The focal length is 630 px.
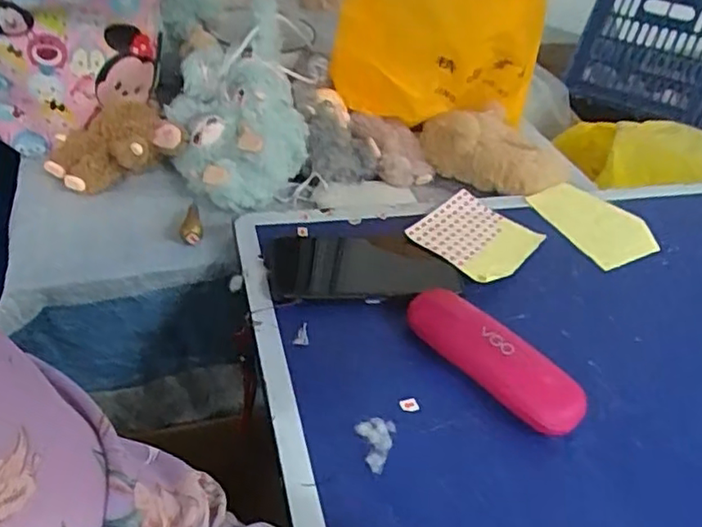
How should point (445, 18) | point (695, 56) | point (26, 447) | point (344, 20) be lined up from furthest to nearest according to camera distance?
1. point (695, 56)
2. point (344, 20)
3. point (445, 18)
4. point (26, 447)

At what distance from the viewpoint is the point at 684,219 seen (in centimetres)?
69.0

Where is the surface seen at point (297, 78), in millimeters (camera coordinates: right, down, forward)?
(-58, -201, 682)

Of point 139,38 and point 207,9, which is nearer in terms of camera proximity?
point 139,38

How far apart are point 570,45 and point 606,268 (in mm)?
1266

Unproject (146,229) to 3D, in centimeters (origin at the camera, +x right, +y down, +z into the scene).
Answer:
(-19.8, -3.3, 60.4)

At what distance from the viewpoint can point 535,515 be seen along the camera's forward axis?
402 mm

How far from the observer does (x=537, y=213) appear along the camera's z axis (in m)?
0.635

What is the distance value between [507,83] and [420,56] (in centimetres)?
12.6

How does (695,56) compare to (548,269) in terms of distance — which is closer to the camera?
(548,269)

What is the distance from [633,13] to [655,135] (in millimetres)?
540

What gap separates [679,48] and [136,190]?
134.3 cm

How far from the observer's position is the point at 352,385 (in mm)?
455

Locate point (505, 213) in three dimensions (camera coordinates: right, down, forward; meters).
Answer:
(0.161, -0.052, 0.651)

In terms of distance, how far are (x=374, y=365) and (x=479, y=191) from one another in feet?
0.979

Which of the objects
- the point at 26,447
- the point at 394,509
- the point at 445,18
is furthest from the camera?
the point at 445,18

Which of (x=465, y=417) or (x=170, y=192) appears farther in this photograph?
(x=170, y=192)

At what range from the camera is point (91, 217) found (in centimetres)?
60.5

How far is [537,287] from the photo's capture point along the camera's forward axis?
563mm

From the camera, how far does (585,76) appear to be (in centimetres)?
149.5

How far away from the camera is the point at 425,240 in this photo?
22.70 inches

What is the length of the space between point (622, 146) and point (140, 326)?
0.799 m

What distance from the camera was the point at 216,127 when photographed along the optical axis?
25.14 inches
